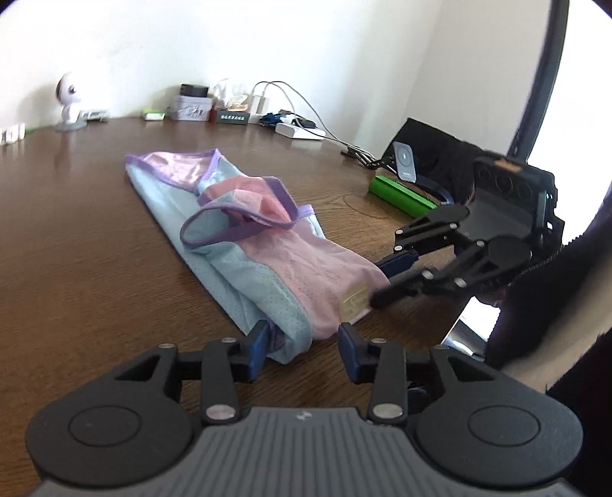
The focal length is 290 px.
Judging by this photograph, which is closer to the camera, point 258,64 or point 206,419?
point 206,419

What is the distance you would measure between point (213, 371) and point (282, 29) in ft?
3.15

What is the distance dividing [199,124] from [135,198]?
0.44m

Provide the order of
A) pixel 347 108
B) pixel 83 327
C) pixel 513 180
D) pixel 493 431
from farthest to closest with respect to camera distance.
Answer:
1. pixel 347 108
2. pixel 513 180
3. pixel 83 327
4. pixel 493 431

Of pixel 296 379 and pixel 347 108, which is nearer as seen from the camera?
pixel 296 379

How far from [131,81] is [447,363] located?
810 millimetres

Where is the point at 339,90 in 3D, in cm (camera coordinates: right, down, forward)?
(13.7, -65.7, 98.8)

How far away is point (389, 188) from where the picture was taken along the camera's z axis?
1.570ft

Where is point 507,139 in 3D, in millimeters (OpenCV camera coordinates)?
(941, -543, 996)

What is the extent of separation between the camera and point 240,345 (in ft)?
0.33

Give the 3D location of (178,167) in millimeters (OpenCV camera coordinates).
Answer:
(-163, -115, 331)

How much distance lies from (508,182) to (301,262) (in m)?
0.20

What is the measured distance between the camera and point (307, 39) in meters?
0.76

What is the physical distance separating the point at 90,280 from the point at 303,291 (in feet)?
0.50

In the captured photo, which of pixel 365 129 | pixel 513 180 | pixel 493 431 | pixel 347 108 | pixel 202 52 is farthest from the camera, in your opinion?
pixel 365 129

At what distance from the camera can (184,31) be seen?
520 millimetres

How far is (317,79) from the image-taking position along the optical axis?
89.5 cm

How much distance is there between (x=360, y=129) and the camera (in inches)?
47.43

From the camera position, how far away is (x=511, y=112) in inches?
36.94

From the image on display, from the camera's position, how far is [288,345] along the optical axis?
0.15m

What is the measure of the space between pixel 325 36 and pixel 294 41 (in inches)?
5.56

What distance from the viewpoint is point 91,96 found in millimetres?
466

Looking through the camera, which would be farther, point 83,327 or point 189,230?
point 189,230
